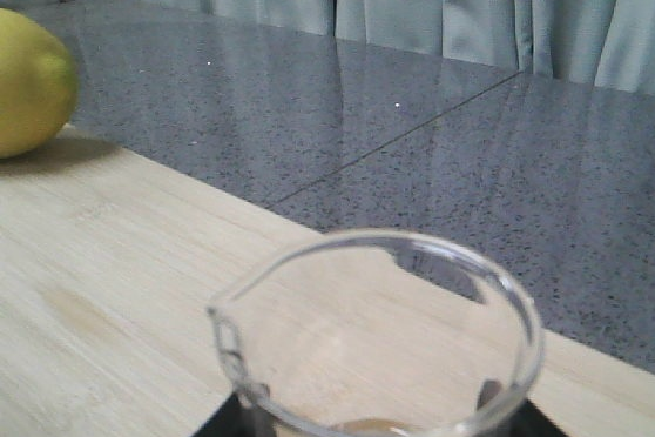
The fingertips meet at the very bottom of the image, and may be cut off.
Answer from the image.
- Checking alignment with the lemon: does the arm go left or right?
1) left 2) right
- 1) left
- Need the vertical delta between the gripper's pointing axis and the lemon in tool coordinates.
1) up: 6.4 cm 2) down: 6.4 cm
- 1) up: 6.4 cm
- Robot, how far forward along the gripper's pointing direction is the lemon from your fingertips?
1) 55.9 cm 2) 103.7 cm 3) 16.2 cm 4) 30.1 cm
- 3) 16.2 cm
